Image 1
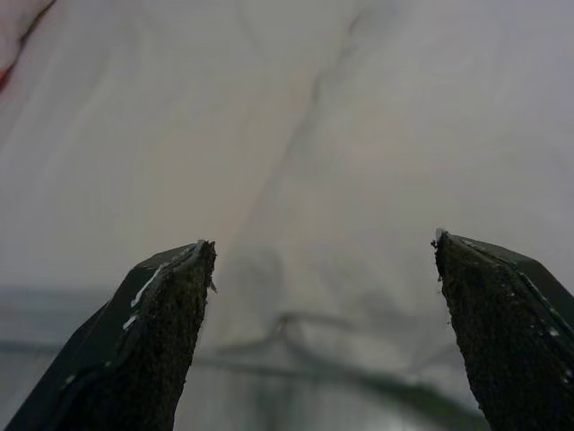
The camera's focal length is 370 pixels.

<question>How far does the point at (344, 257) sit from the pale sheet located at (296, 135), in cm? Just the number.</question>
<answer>11.1</answer>
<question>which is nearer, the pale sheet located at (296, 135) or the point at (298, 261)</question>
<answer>point at (298, 261)</answer>
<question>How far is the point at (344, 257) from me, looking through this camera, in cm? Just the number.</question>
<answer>23.3</answer>
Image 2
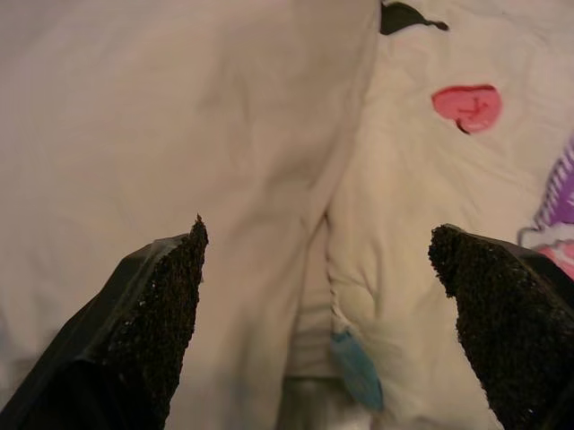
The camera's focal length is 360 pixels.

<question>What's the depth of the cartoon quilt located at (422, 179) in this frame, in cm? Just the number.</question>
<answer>30.9</answer>
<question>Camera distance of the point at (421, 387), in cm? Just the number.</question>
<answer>25.5</answer>
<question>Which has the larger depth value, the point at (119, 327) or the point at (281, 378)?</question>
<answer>point at (281, 378)</answer>
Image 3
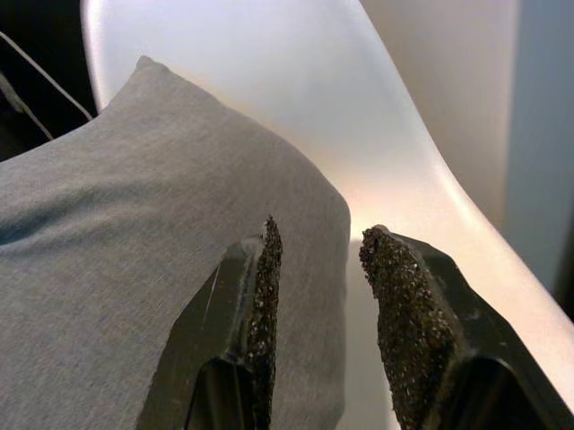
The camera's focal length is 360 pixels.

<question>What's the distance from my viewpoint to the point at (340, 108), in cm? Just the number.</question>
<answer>44.8</answer>
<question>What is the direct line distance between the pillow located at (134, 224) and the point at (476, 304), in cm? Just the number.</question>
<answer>16.0</answer>
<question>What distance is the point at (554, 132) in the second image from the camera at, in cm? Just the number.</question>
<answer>32.1</answer>
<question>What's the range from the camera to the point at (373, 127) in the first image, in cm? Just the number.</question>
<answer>25.2</answer>
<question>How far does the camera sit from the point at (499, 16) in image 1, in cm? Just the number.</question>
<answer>26.2</answer>
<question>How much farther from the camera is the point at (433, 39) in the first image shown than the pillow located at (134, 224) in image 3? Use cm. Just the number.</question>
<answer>8.8</answer>
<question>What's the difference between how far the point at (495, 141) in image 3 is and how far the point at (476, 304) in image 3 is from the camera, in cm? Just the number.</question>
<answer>36.2</answer>
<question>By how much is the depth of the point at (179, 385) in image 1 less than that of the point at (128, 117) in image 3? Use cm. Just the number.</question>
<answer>17.9</answer>
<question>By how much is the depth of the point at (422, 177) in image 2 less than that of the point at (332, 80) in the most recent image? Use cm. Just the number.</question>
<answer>12.8</answer>
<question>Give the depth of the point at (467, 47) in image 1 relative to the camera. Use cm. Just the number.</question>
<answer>25.7</answer>
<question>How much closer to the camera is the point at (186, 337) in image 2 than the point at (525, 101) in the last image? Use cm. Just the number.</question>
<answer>29.5</answer>
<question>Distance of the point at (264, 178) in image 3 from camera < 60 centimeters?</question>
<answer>yep</answer>
